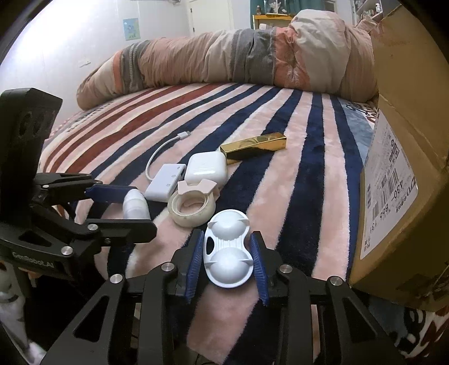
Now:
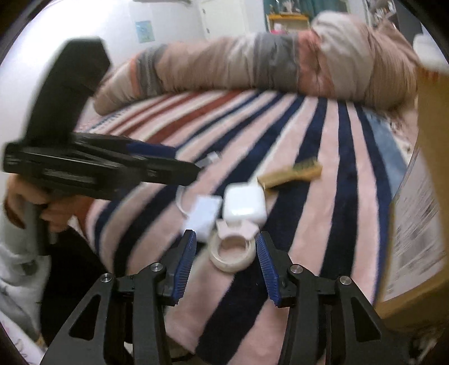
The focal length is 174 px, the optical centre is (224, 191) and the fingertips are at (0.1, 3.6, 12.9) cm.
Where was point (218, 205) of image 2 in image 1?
[180, 170]
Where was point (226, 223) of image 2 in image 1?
[186, 183]
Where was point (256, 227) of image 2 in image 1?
[214, 183]
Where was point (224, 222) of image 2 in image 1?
[185, 182]
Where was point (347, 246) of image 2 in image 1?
[312, 206]
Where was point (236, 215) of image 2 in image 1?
[196, 175]
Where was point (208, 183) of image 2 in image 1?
[174, 154]
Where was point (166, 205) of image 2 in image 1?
[134, 174]
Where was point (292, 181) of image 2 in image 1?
[255, 149]
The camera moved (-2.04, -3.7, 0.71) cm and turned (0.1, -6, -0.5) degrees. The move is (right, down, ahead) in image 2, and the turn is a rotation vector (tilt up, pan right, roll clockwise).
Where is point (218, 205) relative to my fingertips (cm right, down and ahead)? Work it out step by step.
In image 1: (180, 170)
Lens distortion: small
With the camera's turn undone = (180, 170) rotated by (-0.1, 6, 0.5) degrees = (199, 170)
Shift in y = 170 - 205 = -35 px
Pixels from centre = 170 - 191 = -21 px
Depth = (focal length · move down - pixels from centre · move ahead) / shift = (174 · (-3.7) - (-21) · 0.71) / (-35) = (-643.8 - (-14.91)) / (-35) = -628.89 / (-35) = 18.0 cm
Right of the camera = (x - centre x) · depth / focal length = (218 - 224) · 18.0 / 174 = -0.6 cm
Down from the camera = (y - centre y) · depth / focal length = (205 - 191) · 18.0 / 174 = 1.4 cm
Offset = (right, down, depth) - fingertips = (-0.6, 1.4, 18.0) - (0.1, 3.6, 12.9) = (-0.7, -2.2, 5.1) cm
Between the fingers? no
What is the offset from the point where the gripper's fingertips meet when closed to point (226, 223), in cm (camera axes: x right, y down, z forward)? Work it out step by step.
In image 1: (186, 183)
Lens distortion: small
With the camera's turn undone = (186, 183) rotated by (-0.1, 6, 0.5) degrees = (205, 183)
Shift in y = 183 - 223 = -40 px
Pixels from centre = 183 - 191 = -8 px
Depth = (focal length · move down - pixels from centre · move ahead) / shift = (174 · (-3.7) - (-8) · 0.71) / (-40) = (-643.8 - (-5.68)) / (-40) = -638.12 / (-40) = 16.0 cm
Right of the camera = (x - centre x) · depth / focal length = (226 - 224) · 16.0 / 174 = 0.2 cm
Down from the camera = (y - centre y) · depth / focal length = (223 - 191) · 16.0 / 174 = 2.9 cm
Offset = (right, down, depth) - fingertips = (0.2, 2.9, 16.0) - (0.1, 3.6, 12.9) = (0.1, -0.7, 3.1) cm
Between the fingers? no
